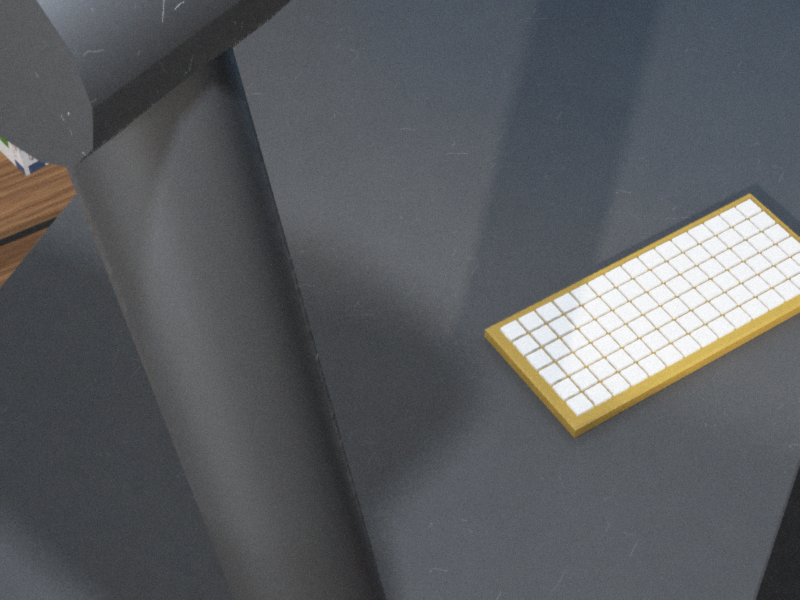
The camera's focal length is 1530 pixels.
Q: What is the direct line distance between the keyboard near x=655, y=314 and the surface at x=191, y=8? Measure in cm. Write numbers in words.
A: Eighty-three centimetres.
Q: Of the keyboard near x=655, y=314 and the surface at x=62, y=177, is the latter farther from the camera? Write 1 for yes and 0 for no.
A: 1
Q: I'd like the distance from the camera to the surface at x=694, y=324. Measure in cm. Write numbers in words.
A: One hundred thirty-two centimetres.
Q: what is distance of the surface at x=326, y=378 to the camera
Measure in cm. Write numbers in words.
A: One hundred thirty-one centimetres.
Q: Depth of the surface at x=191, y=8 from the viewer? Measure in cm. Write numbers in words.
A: Fifty-seven centimetres.
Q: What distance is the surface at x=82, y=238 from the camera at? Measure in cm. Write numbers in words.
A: One hundred forty-three centimetres.
